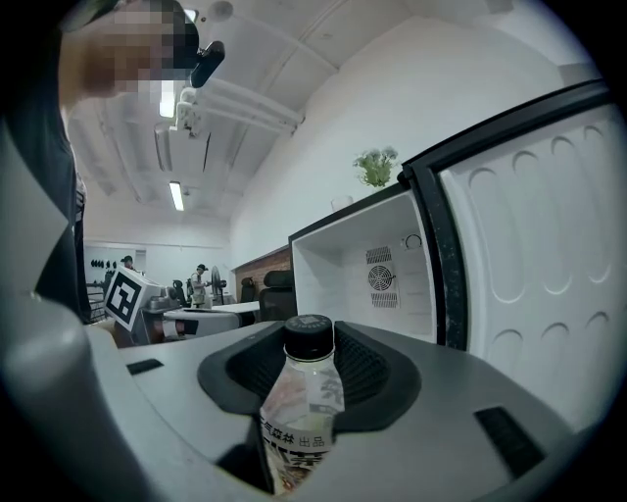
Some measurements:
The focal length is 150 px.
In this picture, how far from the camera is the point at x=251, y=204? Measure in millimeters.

2707 mm

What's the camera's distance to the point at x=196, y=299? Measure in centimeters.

271.5 cm

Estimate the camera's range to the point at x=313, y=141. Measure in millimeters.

1250 mm

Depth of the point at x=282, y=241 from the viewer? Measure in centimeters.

164.5 cm

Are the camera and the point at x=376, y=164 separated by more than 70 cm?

no

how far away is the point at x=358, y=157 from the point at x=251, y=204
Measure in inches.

105.1 in

